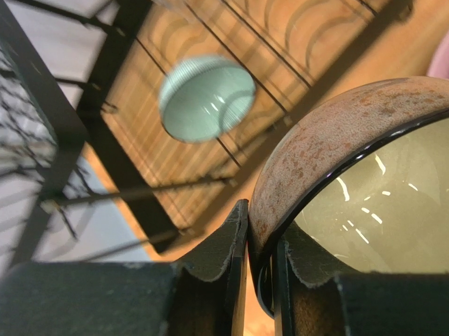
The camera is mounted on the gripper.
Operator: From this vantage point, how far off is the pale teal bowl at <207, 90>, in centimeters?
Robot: 33.1cm.
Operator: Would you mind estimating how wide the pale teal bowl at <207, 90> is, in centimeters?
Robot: 11.1cm.
